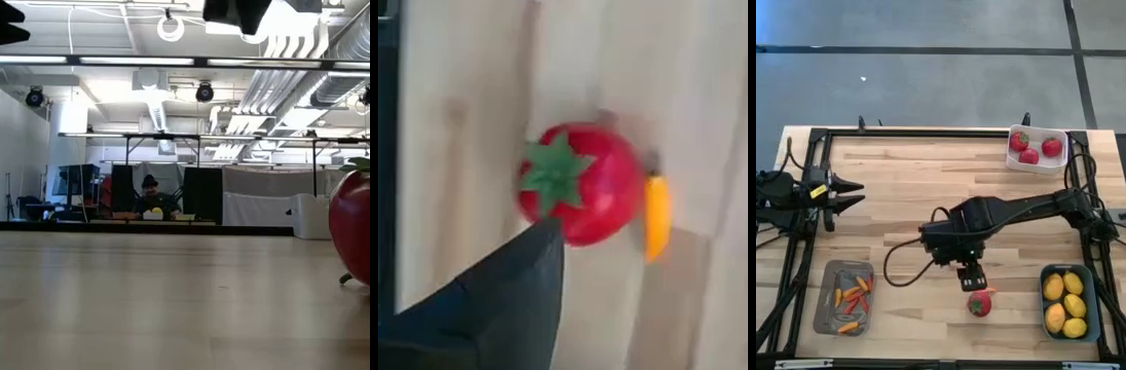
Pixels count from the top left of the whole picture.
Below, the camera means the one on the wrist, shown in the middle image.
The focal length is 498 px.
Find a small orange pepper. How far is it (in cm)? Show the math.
Position in the image: (655, 216)
Edges: (657, 159), (657, 257)
Size in the image = 257 - 159 = 98 px
True size ≈ 6.0 cm
Depth = focal length * true size / size in the image = 498 * 6.0 / 98 = 30.5 cm
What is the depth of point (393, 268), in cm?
36.9
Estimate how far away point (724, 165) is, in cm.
28.7
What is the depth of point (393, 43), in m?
0.32
